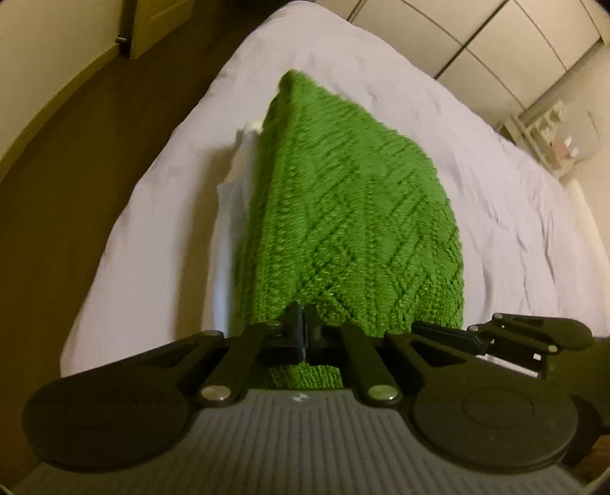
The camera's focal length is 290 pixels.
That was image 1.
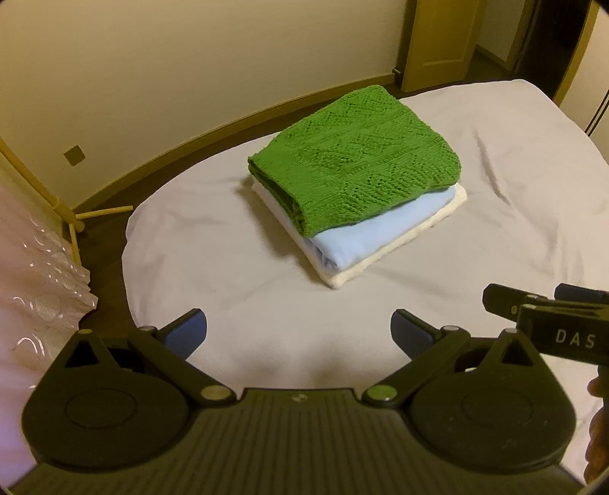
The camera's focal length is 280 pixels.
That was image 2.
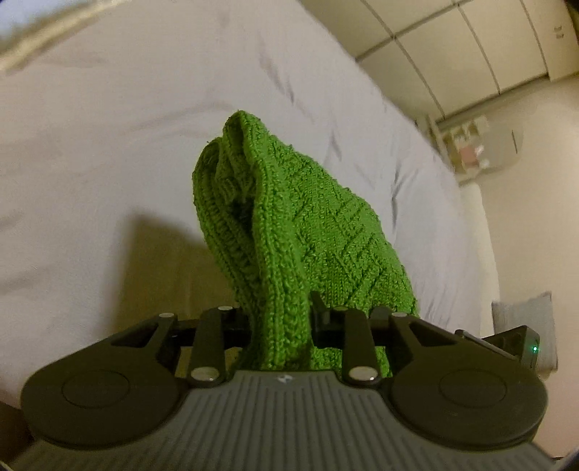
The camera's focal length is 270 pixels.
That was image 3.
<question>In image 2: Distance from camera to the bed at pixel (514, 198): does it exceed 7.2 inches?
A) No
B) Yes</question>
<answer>B</answer>
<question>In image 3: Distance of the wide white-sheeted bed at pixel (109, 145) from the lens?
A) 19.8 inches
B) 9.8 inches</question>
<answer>B</answer>
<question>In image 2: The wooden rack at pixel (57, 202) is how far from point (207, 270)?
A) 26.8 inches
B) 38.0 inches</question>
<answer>B</answer>
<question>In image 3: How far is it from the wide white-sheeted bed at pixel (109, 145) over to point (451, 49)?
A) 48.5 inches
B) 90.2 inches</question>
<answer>B</answer>
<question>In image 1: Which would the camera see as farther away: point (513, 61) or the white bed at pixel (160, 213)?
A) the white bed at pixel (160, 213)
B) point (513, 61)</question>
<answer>B</answer>
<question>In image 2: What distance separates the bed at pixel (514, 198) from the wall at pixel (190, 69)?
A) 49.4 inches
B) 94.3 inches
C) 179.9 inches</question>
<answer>A</answer>
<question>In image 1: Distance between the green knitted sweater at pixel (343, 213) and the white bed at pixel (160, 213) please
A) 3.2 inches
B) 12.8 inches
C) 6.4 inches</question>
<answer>C</answer>
